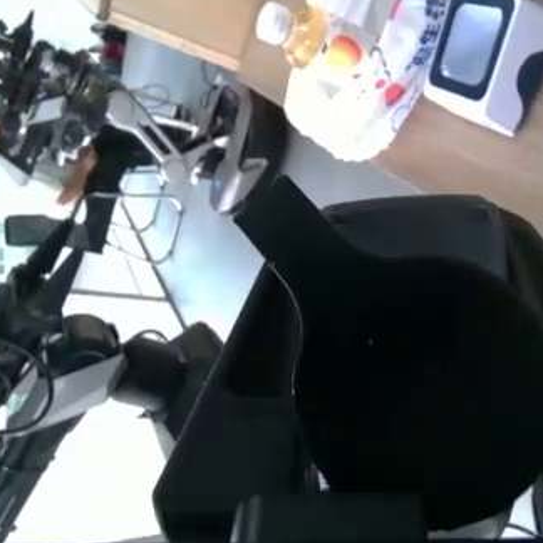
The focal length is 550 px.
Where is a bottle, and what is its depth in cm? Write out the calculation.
Position in the image: (325, 42)
Endpoints: (299, 67), (324, 12)
Size in pixels = √((324 - 299)² + (67 - 12)²) = 60 px
True size ≈ 6.3 cm
Distance from the camera = focal length · true size / size in pixels = 550 · 6.3 / 60 = 57.8 cm
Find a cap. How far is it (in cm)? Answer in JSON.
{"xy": [277, 17], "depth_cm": 56.4}
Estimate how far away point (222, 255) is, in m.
2.673
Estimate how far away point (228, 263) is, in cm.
260.1
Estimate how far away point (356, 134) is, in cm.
66.5
